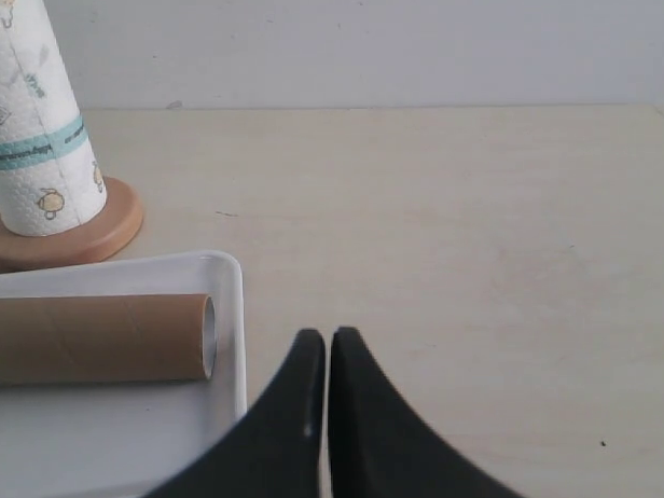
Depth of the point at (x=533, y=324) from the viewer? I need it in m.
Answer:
It's 0.35 metres away.
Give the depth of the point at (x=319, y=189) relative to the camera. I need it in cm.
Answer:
Maybe 50 centimetres.
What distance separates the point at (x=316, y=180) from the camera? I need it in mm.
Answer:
510 millimetres or so.
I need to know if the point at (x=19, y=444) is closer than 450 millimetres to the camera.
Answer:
Yes.
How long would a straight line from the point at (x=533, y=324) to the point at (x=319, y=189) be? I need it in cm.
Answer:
Estimated: 23 centimetres.
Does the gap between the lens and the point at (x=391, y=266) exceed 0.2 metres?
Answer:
Yes.
